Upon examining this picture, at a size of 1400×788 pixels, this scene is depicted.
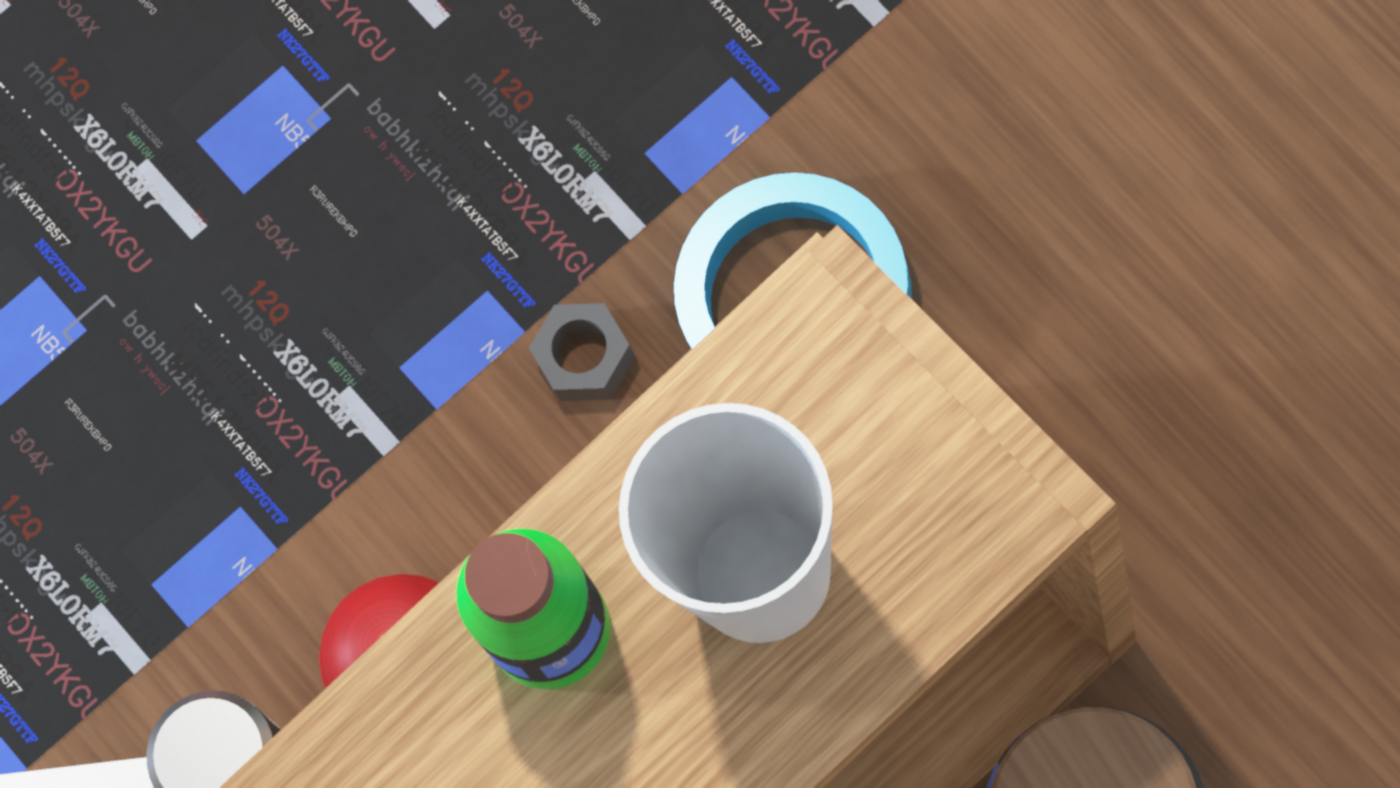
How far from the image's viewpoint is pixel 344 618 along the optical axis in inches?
73.10

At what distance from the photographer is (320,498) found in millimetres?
2926

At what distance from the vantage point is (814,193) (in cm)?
191.5

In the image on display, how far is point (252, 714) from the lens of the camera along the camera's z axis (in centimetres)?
177.5

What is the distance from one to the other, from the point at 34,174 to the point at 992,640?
4.300ft

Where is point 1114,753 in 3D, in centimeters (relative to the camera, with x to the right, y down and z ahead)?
(16.3, 14.1, 172.2)

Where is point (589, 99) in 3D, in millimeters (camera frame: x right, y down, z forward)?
(-75, -200, 2974)

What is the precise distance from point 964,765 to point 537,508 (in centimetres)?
29.0

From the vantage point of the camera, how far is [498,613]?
154.2 cm

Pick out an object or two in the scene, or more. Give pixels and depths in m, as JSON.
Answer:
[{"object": "cup", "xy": [732, 520], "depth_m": 1.635}, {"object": "bottle", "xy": [533, 608], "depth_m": 1.545}]

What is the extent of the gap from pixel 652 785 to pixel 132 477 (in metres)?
1.381

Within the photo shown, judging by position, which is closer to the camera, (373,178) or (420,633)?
(420,633)

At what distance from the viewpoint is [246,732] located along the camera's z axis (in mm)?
1772

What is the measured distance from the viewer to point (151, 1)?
3032 mm

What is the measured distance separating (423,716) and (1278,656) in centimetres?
41.7

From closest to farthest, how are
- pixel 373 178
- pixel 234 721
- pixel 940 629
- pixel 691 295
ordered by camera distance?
pixel 940 629, pixel 234 721, pixel 691 295, pixel 373 178

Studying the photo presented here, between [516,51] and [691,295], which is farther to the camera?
[516,51]

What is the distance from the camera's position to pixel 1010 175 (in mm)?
1931
